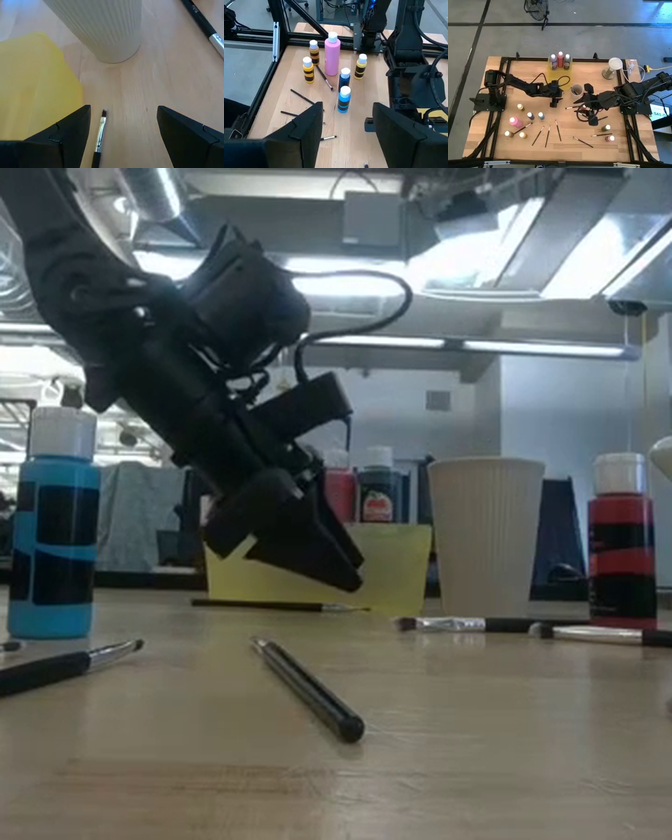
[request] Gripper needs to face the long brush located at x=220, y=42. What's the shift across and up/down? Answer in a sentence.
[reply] Centering the claw on the long brush located at x=220, y=42 means moving it 0.088 m right and 0.046 m up.
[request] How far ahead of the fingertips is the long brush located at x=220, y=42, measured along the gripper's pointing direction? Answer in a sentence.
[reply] Moving straight along its axis, the tool tip reaches the level of the long brush located at x=220, y=42 after 0.041 m.
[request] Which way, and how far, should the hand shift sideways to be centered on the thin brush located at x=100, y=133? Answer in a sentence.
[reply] The side-to-side move that centers the gripper on the thin brush located at x=100, y=133 is 0.018 m left.
